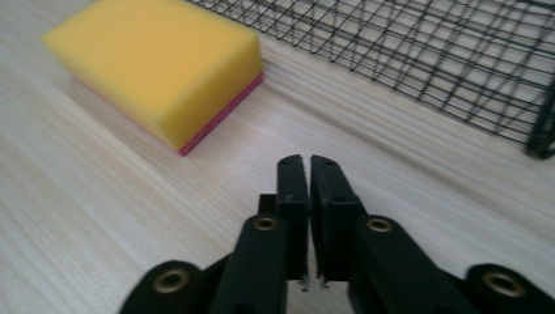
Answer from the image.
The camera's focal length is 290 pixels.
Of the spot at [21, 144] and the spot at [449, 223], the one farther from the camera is the spot at [21, 144].
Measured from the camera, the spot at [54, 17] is 22.0 centimeters away.
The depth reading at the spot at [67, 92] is 17.9 centimeters.
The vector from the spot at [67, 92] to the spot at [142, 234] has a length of 11.5 centimeters.
